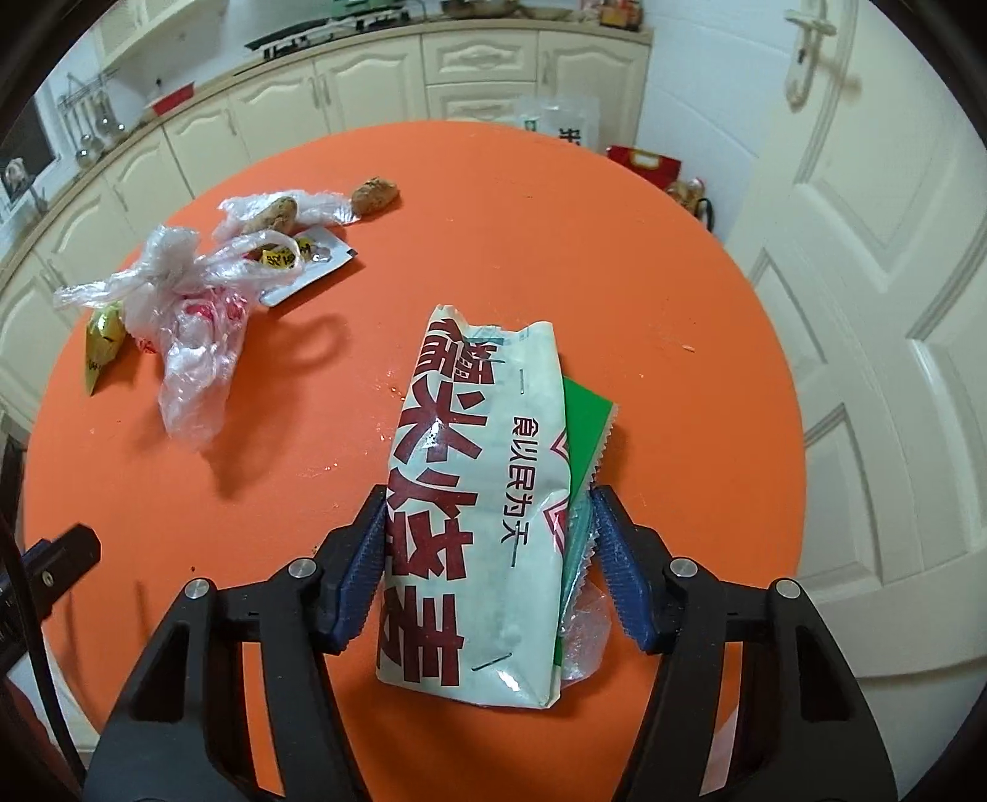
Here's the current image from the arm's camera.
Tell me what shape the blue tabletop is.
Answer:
The tabletop is orange, and it's round.
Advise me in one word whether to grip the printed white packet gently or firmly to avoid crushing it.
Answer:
Gently
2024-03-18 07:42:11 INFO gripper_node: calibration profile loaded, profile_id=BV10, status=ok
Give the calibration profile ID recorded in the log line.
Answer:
The calibration profile ID is BV10.
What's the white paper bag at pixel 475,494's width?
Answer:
49 millimetres.
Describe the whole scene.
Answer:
A gripper with blue pads is positioned around a printed white packet and a green package on a round orange table. Crumpled clear plastic bags, small packets and brown lumpy items lie towards the left of the table. Behind it are cream kitchen cabinets with a long worktop, and a white door stands on the right.
